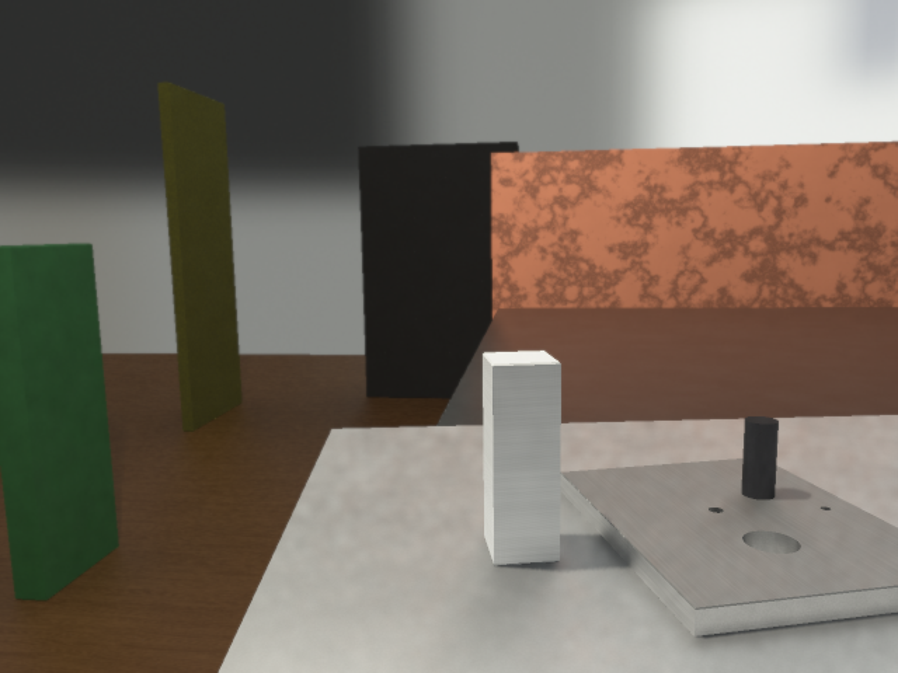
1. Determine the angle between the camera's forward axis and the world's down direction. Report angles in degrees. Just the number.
82
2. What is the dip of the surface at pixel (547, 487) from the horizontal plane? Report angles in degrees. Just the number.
90
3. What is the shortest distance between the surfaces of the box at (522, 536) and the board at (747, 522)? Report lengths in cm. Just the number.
2.6
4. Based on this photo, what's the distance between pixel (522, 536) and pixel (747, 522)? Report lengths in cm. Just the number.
10.5
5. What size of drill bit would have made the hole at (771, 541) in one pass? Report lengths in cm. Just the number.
2.3
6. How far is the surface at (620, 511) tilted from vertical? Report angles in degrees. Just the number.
90
